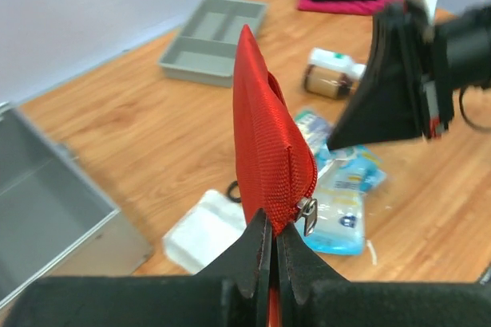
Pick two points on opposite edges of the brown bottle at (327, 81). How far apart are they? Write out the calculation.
Actual span ≈ 4.3 cm
Endpoints: (324, 96), (331, 70)
Span in the image = √((331 − 324)² + (96 − 70)²) = 27 px
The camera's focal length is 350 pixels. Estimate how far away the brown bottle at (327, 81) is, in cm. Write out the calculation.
Depth = focal length × actual span ÷ span in the image = 350 × 4.3 ÷ 27 = 55.7 cm
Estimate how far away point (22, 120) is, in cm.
43.8
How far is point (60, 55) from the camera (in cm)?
63.1
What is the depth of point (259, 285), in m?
0.075
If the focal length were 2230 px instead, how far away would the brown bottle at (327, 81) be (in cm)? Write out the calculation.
Depth = focal length × actual span ÷ span in the image = 2230 × 4.3 ÷ 27 = 355.1 cm
